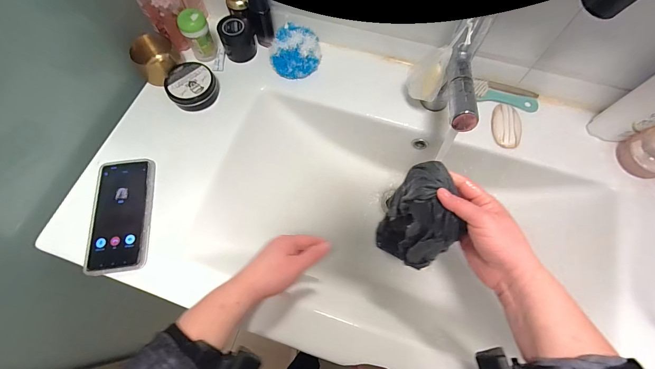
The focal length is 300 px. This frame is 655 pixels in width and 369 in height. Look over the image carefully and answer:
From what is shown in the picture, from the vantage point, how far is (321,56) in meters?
0.574

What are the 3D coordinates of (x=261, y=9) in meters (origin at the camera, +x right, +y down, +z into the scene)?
(-0.114, -0.301, 0.518)

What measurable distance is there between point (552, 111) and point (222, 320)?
0.613 m

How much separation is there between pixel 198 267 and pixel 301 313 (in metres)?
0.168

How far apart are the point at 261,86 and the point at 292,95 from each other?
5.9 cm

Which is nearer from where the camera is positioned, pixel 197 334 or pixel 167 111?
pixel 197 334

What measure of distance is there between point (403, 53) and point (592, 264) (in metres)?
0.459

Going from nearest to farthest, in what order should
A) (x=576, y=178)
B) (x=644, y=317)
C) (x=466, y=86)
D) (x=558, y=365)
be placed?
(x=558, y=365), (x=466, y=86), (x=644, y=317), (x=576, y=178)

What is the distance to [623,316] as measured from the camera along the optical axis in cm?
41.4

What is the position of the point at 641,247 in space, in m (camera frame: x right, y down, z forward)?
(0.463, 0.093, 0.442)

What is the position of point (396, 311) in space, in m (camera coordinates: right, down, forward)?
(0.107, 0.196, 0.463)

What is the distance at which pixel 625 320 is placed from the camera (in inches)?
16.28

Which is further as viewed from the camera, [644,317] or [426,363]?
[644,317]

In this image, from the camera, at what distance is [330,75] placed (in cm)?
57.7

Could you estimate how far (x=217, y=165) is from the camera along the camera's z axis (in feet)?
1.640

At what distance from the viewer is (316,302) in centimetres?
42.9

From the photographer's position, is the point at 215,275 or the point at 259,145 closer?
the point at 215,275

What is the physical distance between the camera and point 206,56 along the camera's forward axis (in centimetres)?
57.3

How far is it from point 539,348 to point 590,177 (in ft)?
1.226

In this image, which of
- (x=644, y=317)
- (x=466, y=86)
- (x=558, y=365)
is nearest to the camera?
(x=558, y=365)

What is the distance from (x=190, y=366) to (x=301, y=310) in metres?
0.163

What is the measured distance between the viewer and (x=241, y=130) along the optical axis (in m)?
0.527

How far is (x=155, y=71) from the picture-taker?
21.56 inches
